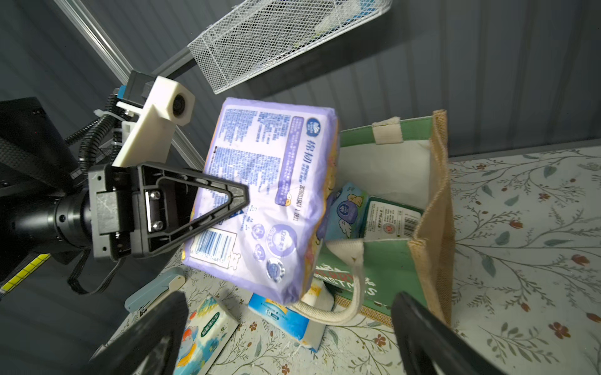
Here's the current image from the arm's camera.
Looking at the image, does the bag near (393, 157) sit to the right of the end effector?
Yep
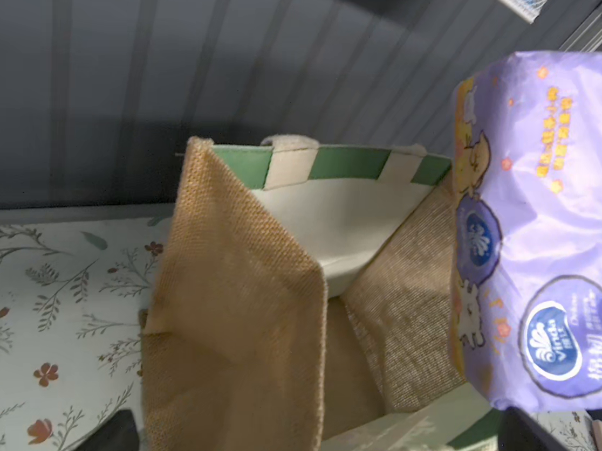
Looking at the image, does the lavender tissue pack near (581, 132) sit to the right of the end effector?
Yep
